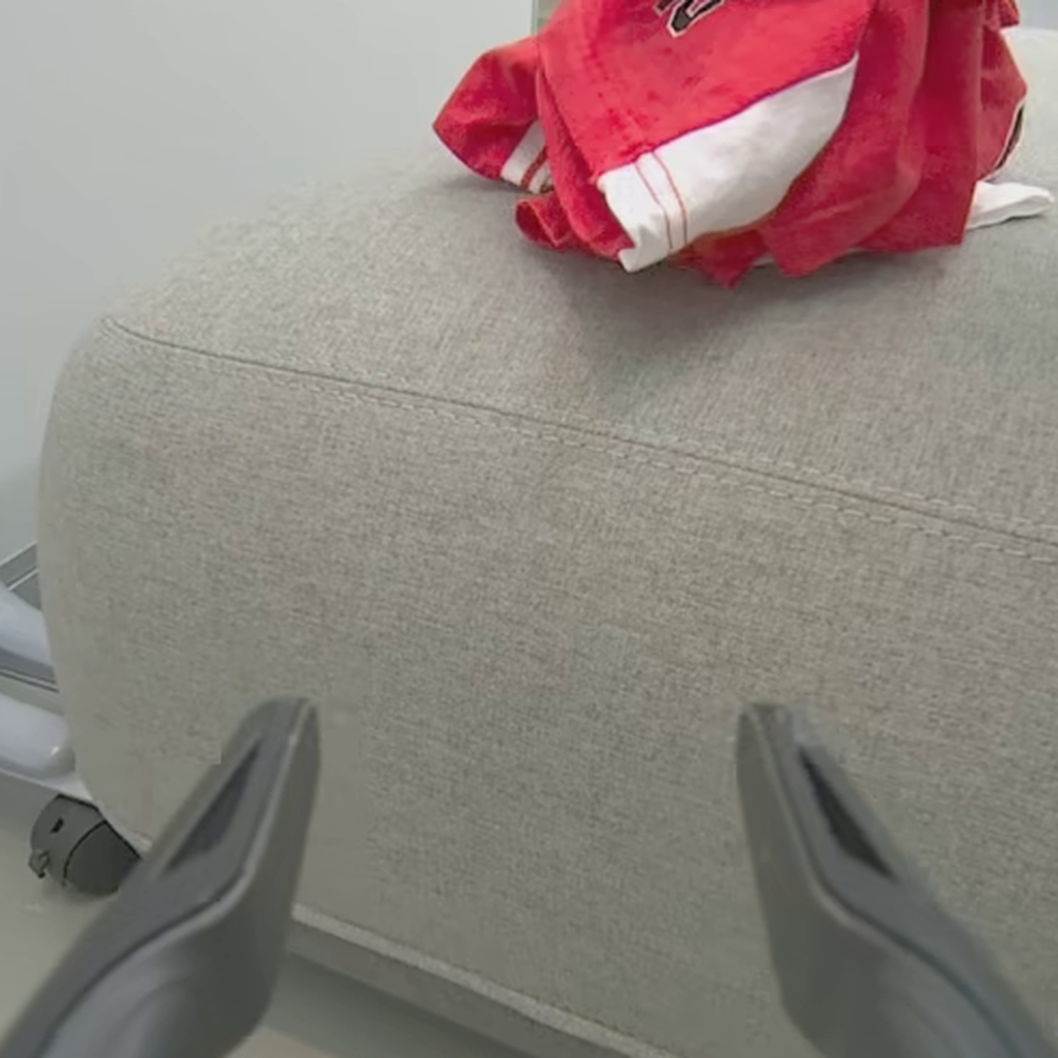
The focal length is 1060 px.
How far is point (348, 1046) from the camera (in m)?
0.484
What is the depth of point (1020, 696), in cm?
25.0
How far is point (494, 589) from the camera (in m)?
0.290
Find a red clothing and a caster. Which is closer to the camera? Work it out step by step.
Red clothing: pixel (747, 108), depth: about 25.8 cm
Caster: pixel (80, 855), depth: about 52.4 cm
Comparison: 25.8 < 52.4
Answer: red clothing
